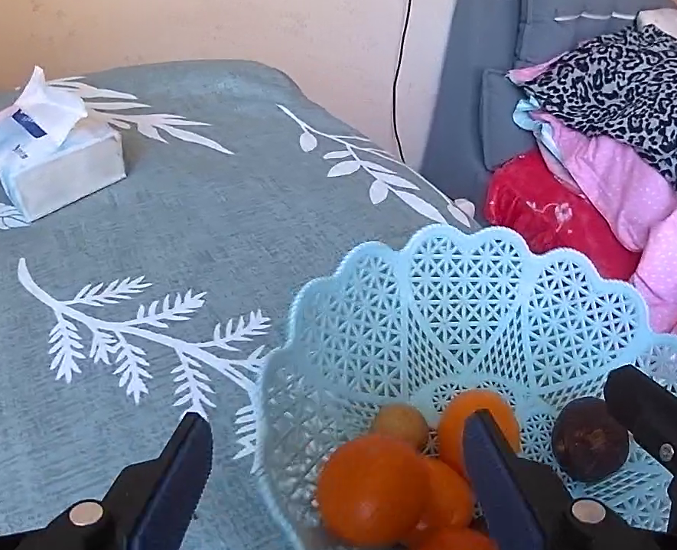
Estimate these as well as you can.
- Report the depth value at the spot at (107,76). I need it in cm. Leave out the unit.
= 45.5
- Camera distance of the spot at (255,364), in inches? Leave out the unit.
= 9.2
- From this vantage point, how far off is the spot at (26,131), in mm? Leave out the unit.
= 289
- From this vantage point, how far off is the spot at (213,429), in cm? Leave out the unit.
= 20.1
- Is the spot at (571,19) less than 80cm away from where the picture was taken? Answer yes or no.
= no
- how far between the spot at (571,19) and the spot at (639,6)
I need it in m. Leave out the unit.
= 0.573
